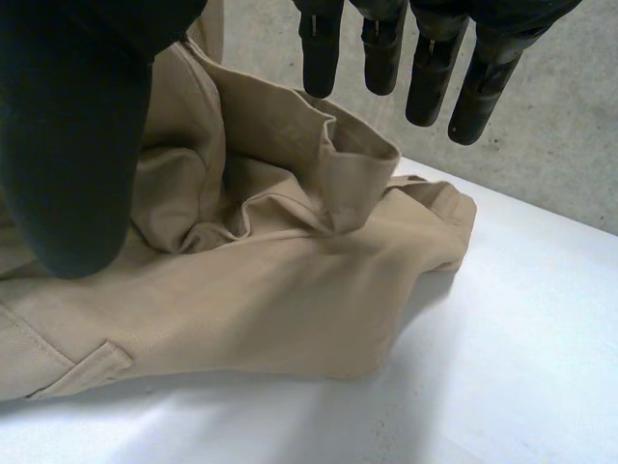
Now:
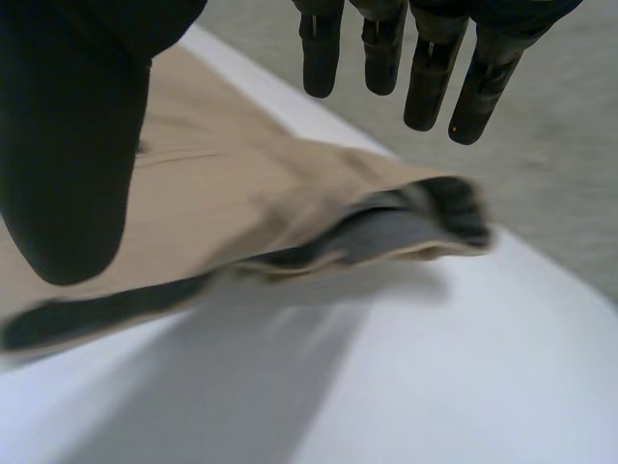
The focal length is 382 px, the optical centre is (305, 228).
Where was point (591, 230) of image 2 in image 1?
out of view
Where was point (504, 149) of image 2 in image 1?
[600, 157]
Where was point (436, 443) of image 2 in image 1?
out of view
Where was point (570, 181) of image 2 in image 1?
out of view
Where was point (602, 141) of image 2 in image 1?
out of view
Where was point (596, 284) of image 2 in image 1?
out of view
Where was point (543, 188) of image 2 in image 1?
out of view
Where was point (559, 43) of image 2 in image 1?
out of view
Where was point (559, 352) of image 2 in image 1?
out of view
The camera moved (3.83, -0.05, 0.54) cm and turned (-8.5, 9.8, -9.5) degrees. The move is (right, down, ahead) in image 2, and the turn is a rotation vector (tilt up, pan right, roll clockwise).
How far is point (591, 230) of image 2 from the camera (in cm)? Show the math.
Match in image 1: out of view, so can't triangulate
Depth ≈ 58.8 cm
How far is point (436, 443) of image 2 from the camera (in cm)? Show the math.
Match in image 1: out of view, so can't triangulate
Depth ≈ 23.0 cm
